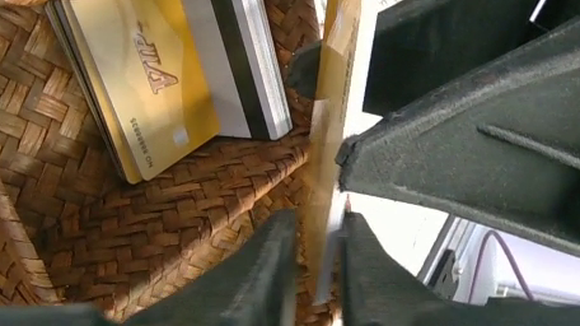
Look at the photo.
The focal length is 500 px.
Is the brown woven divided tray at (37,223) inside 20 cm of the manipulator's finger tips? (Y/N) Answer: Y.
